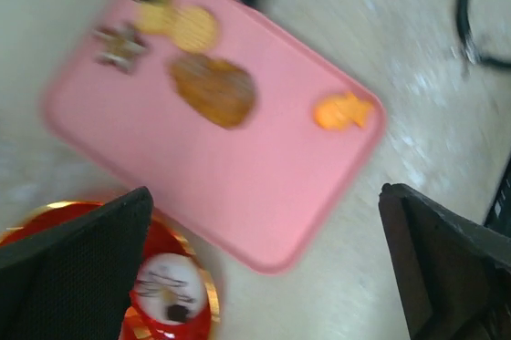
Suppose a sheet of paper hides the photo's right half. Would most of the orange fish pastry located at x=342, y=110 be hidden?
Yes.
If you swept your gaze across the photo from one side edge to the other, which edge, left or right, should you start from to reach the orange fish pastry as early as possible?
Right.
